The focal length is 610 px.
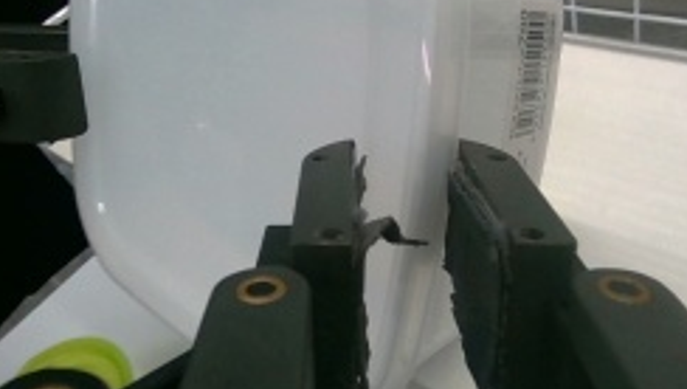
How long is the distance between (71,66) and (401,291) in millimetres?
117

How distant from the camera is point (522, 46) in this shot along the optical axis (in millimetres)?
126

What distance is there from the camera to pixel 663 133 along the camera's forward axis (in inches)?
7.58

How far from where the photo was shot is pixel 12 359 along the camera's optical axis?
0.51 metres

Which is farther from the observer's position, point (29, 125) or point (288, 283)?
point (29, 125)

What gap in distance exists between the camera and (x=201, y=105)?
16.6 centimetres

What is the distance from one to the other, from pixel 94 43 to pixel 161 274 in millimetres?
73

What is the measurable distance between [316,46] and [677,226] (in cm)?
11.5

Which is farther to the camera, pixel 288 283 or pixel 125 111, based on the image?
pixel 125 111

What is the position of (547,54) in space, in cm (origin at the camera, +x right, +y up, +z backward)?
(4.7, 3.2, -13.8)

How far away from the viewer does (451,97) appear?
97 mm

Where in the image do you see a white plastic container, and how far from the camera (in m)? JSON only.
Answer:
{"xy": [237, 32], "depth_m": 0.149}

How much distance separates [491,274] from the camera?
7.6 cm

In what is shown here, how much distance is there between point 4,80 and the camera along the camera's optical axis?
159mm

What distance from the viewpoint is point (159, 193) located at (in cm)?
18.4

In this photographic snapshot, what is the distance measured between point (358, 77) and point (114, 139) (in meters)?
0.10

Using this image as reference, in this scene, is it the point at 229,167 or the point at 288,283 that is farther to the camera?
the point at 229,167

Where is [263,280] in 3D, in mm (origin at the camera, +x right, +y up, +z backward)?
(-9, -9, -69)
